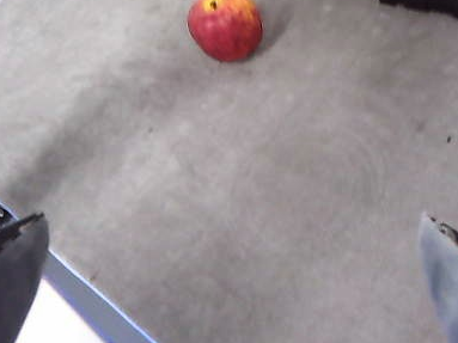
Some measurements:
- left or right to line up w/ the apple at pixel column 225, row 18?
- left
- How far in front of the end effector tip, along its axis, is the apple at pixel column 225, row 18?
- 41.6 centimetres
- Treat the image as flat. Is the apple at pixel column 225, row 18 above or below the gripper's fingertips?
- above
